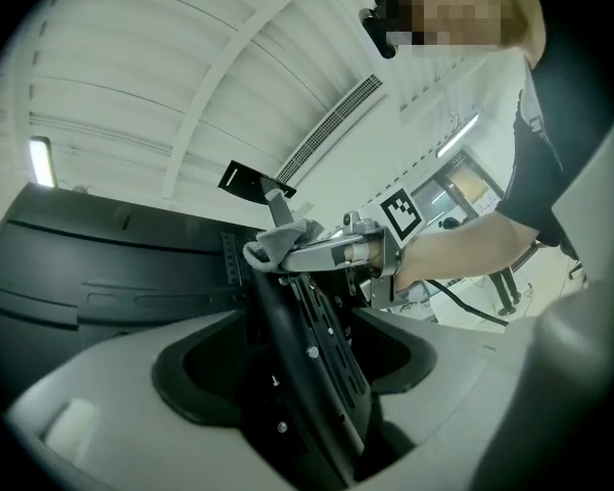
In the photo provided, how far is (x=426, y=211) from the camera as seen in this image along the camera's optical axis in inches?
117.58

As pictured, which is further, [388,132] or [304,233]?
[388,132]

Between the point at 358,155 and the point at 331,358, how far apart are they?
1828mm

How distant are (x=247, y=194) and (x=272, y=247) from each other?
404mm

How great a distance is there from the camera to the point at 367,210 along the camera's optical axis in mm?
195

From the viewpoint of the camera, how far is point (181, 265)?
22.5cm

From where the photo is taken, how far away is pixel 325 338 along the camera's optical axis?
0.814ft

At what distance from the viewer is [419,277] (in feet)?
0.630

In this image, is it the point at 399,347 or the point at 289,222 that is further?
the point at 289,222

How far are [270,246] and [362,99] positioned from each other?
61.05 inches

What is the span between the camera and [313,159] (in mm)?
1373

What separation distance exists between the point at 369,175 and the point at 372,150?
0.960m

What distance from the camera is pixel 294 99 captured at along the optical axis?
3.353 ft

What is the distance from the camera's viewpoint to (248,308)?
0.191m

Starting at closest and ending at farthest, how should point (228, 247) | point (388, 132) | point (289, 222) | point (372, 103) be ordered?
point (228, 247), point (289, 222), point (372, 103), point (388, 132)

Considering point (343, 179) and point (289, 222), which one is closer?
point (289, 222)

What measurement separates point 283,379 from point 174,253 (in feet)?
0.877

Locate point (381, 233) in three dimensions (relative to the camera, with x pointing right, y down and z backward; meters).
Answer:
(0.086, -0.013, -0.168)

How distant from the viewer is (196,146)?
102.2 centimetres

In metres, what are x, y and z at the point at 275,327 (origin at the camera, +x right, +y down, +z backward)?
(-0.036, 0.096, -0.167)

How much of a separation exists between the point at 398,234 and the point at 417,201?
3991 mm

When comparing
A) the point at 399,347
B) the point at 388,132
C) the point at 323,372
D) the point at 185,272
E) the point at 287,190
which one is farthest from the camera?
the point at 388,132

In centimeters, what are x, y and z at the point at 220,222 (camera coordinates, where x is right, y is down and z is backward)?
(-23.2, -6.1, -37.5)
